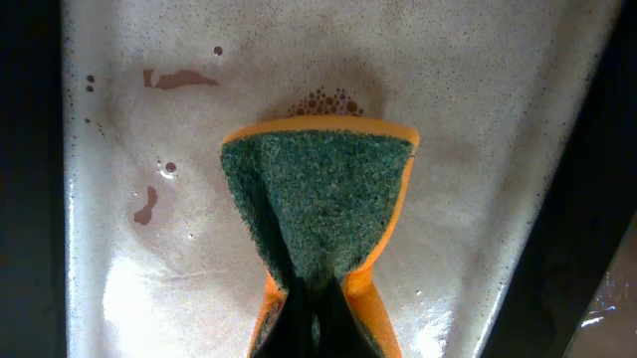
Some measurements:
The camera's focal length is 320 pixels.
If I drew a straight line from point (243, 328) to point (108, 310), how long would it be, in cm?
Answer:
5.7 cm
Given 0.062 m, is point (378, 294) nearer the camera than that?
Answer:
No
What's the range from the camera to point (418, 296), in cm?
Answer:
13.0 cm
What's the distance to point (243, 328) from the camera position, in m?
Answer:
0.135 m
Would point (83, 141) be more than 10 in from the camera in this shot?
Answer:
No
